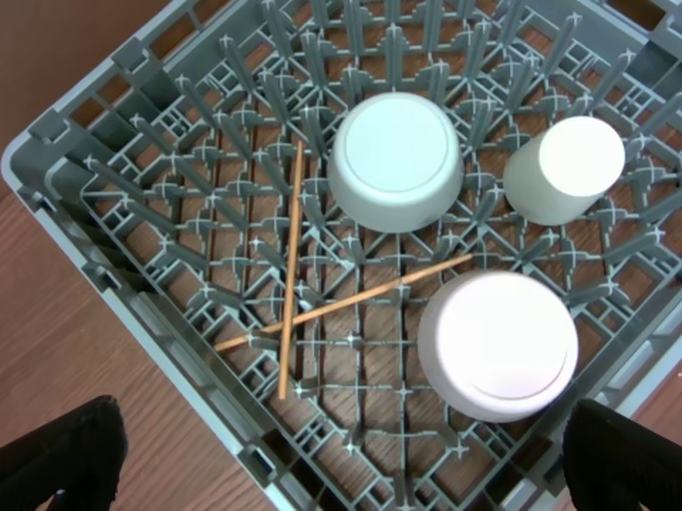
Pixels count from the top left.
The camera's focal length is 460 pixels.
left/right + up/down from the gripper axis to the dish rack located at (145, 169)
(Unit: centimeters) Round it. The alignment correction needed for the dish rack located at (145, 169) in the tool frame is 20 centimeters to the left and 5 centimeters down.
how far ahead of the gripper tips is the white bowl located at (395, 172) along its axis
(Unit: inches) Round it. Looks like 11 inches.
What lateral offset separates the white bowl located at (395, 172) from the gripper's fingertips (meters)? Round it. Estimate: 0.04 meters to the right.
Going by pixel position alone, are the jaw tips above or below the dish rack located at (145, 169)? In the picture, the jaw tips are below the dish rack located at (145, 169).
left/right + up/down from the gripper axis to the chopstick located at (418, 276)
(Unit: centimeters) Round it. The sideways and vertical offset from the gripper's axis to the chopstick located at (418, 276) is 6 centimeters to the right and 10 centimeters down.
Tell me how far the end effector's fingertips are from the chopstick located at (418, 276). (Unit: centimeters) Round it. The chopstick located at (418, 276) is 29 centimeters away.
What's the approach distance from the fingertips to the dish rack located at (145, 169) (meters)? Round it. The dish rack located at (145, 169): 0.39 meters.
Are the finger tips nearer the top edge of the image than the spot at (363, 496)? Yes.
